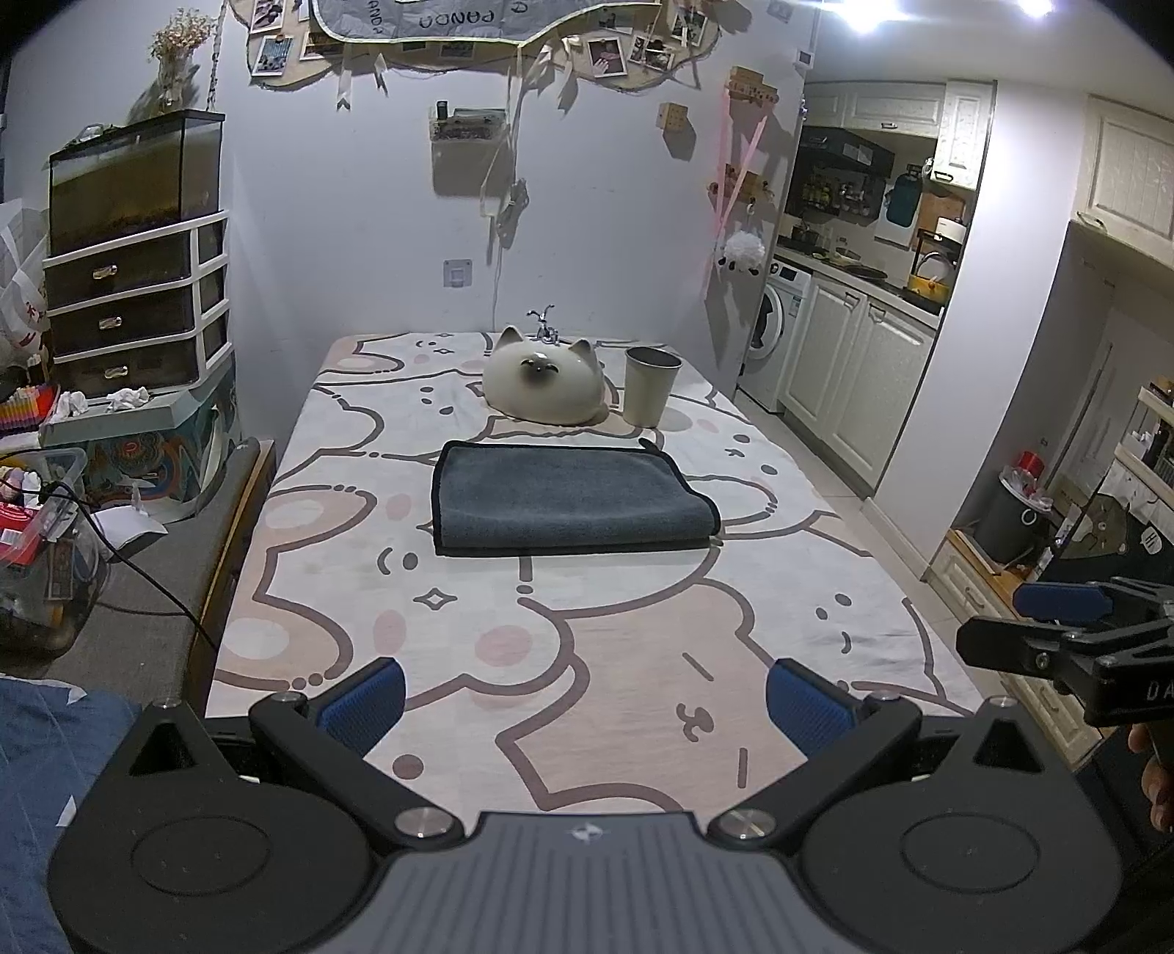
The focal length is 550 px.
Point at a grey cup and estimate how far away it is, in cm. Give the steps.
Position in the image: (650, 386)
Edge pixels: (624, 386), (671, 389)
Apparent span = √((671 - 624)² + (389 - 386)²) = 47 px
Real span ≈ 6.7 cm
Distance = focal length × real span / apparent span = 550 × 6.7 / 47 = 78.4 cm
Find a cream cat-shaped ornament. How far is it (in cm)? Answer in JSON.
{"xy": [543, 388], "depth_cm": 72.8}
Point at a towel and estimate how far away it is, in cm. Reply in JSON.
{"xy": [569, 505], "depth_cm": 58.9}
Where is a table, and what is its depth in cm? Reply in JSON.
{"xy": [602, 660], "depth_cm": 44.1}
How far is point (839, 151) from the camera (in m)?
2.086
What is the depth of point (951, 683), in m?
0.461
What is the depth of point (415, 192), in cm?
84.3
